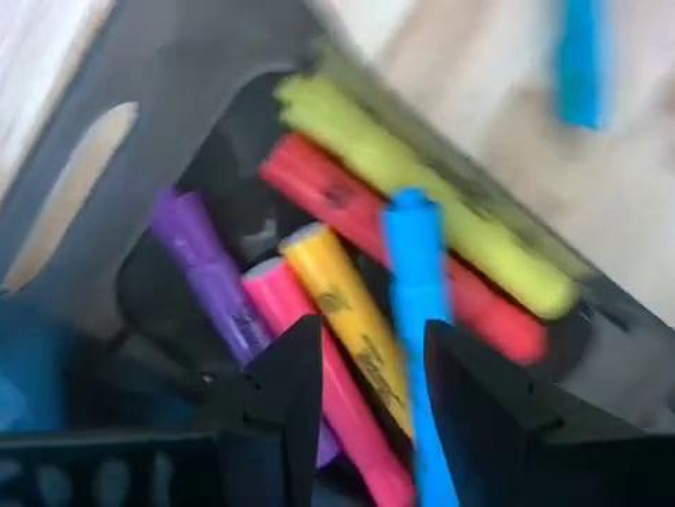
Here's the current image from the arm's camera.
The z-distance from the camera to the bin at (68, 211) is 16.7 centimetres.
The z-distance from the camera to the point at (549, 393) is 6.9 centimetres.
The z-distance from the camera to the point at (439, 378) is 9.2 centimetres.
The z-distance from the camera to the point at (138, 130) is 15.8 centimetres.
